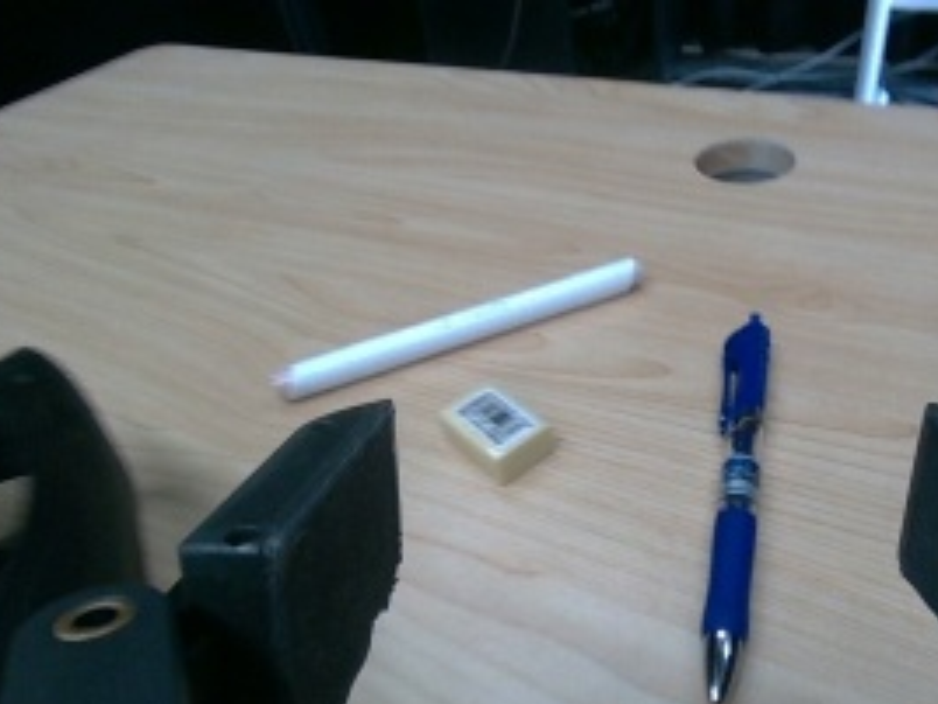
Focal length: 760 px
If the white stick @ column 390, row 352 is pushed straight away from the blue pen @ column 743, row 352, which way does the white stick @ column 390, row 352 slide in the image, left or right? Left
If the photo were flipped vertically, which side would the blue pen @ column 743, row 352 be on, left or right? Right
